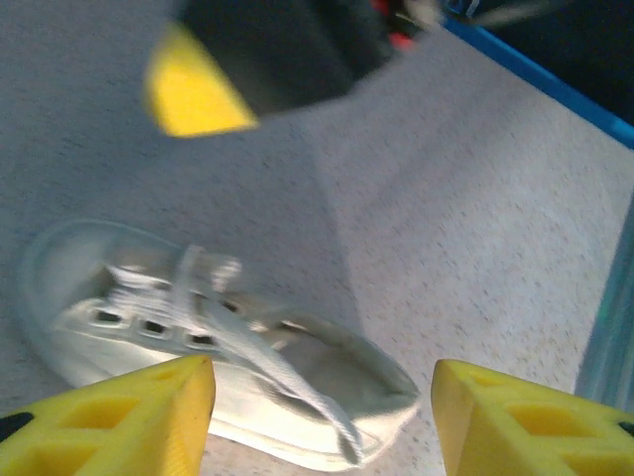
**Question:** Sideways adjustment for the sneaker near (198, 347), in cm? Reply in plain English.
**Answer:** Seen from the wrist camera, the sneaker near (198, 347) is offset from the fingertips by 6.1 cm left.

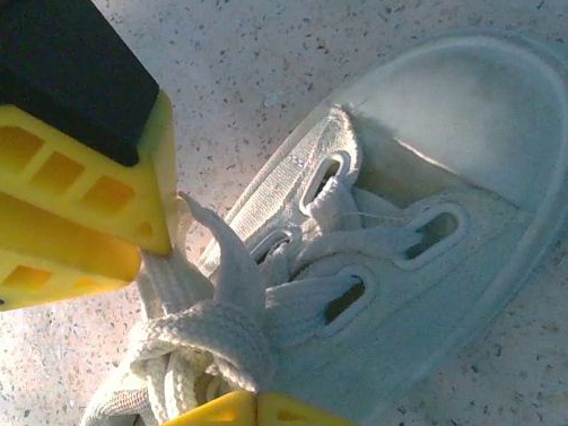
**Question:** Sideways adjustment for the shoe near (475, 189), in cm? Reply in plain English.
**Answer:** Seen from the wrist camera, the shoe near (475, 189) is offset from the fingertips by 6.1 cm right.

